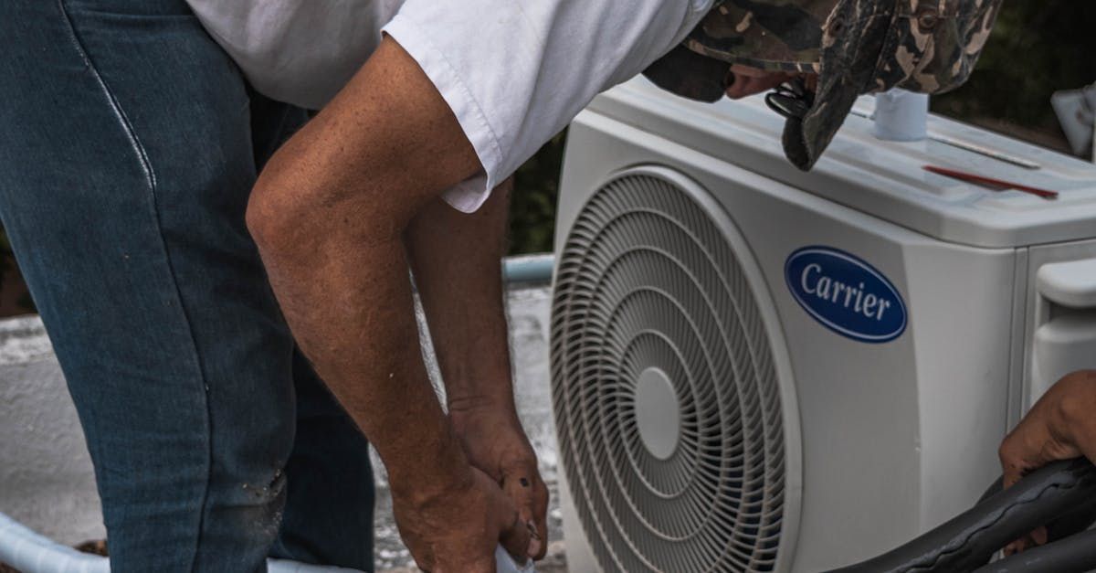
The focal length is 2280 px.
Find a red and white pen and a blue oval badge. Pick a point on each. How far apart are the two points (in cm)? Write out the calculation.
Red and white pen: pixel (991, 181), depth ≈ 201.0 cm
Blue oval badge: pixel (845, 294), depth ≈ 199.4 cm
Gap across the image ≈ 16.4 cm
Depth gap = 201.0 - 199.4 = 1.6 cm
Distance = sqrt(gap across the image^2 + depth gap^2) = sqrt(16.4^2 + 1.6^2) = 16.5 cm
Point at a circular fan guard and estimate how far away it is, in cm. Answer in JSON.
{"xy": [709, 366], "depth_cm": 216.3}
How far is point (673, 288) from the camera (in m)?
2.21
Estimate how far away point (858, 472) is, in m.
2.02
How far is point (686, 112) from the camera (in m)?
2.25
